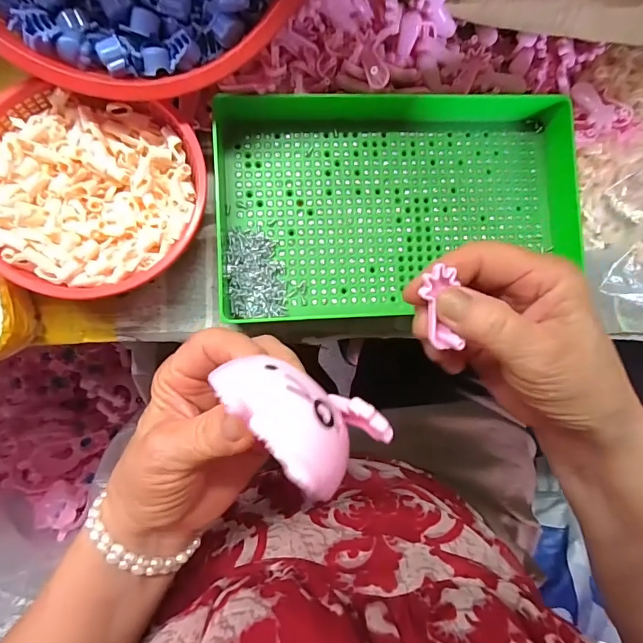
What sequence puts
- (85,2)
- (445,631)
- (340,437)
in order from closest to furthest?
(340,437) < (445,631) < (85,2)

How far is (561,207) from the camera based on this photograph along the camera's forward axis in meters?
0.29

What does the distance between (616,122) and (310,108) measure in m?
0.22

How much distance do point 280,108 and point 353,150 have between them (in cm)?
5.8

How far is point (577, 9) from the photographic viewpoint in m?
0.27

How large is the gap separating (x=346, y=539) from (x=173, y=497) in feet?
0.42

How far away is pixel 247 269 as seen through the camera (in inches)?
11.02

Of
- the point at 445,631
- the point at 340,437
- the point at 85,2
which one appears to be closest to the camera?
the point at 340,437

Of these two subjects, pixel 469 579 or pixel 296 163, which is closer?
pixel 469 579

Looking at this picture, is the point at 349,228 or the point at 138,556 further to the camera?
the point at 349,228

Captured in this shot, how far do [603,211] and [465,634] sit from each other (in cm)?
29.7

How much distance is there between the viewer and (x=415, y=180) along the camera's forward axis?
0.30 m

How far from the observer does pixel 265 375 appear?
13.4 centimetres

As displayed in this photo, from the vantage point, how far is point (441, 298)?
0.624 feet

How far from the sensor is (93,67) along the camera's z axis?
244 millimetres

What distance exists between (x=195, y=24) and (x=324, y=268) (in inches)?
6.56

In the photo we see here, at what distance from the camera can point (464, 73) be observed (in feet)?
1.00

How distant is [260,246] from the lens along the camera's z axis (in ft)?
0.94

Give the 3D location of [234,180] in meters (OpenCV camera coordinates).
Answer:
(-0.061, -0.099, 0.292)

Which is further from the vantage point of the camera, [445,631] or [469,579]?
[469,579]

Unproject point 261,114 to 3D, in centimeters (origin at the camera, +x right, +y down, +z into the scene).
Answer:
(-4.0, -14.0, 28.2)

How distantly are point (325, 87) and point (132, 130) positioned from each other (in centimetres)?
13.4

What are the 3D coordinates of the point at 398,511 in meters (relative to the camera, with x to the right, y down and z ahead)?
(0.056, 0.138, 0.303)
